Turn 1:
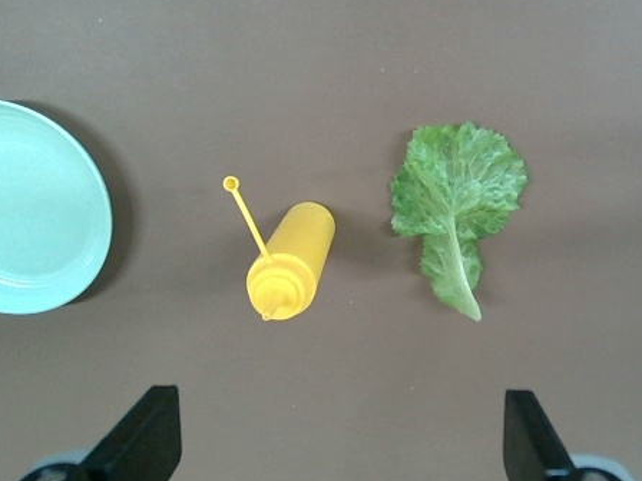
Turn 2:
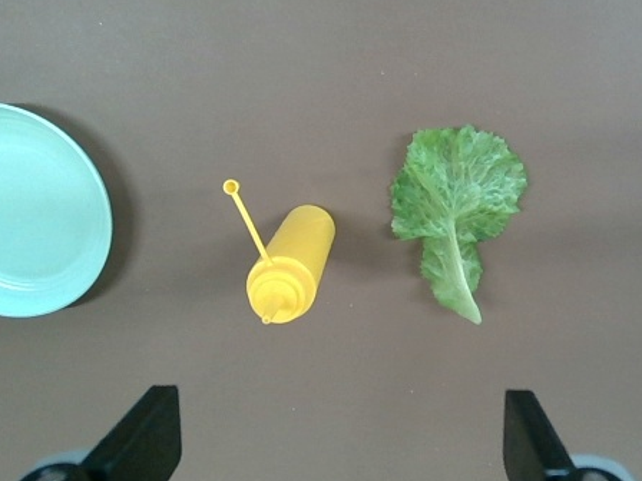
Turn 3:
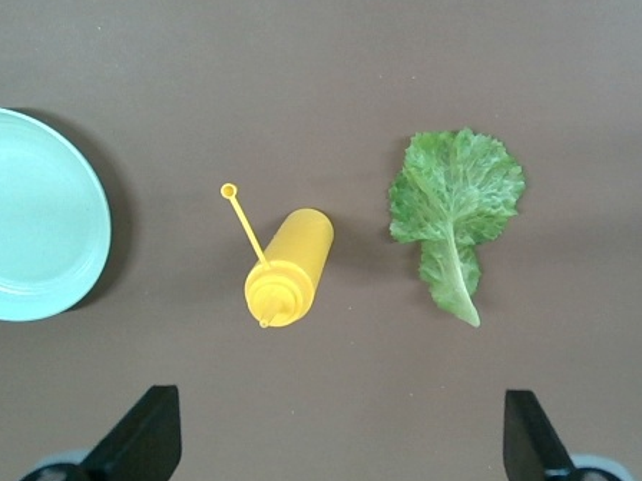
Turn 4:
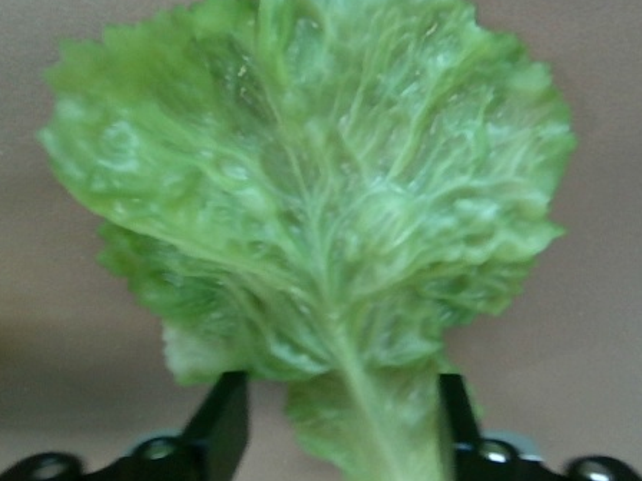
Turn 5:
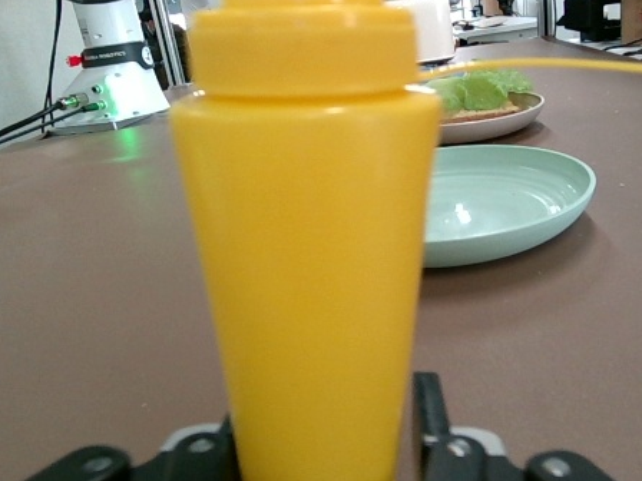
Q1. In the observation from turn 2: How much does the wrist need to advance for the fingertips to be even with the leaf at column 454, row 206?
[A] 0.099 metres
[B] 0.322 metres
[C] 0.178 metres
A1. [B] 0.322 metres

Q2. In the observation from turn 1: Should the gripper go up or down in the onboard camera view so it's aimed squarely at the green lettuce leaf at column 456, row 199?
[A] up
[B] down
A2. [A] up

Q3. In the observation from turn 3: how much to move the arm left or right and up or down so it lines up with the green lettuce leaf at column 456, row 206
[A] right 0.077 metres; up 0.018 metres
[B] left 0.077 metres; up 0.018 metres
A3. [A] right 0.077 metres; up 0.018 metres

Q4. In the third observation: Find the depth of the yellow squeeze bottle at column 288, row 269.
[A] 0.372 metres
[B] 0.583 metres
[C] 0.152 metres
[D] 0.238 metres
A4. [A] 0.372 metres

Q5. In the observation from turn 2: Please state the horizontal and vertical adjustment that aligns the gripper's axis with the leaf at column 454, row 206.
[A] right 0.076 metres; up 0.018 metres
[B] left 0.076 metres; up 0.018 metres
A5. [A] right 0.076 metres; up 0.018 metres

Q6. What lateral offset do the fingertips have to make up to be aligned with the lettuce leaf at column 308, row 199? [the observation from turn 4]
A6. left 0.006 metres

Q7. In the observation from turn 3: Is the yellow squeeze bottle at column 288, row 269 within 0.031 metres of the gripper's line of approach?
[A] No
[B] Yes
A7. [A] No

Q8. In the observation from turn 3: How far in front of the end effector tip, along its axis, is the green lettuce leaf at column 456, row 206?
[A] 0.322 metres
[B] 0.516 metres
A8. [A] 0.322 metres

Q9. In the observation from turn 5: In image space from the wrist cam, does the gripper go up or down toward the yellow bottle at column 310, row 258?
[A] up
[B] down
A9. [A] up

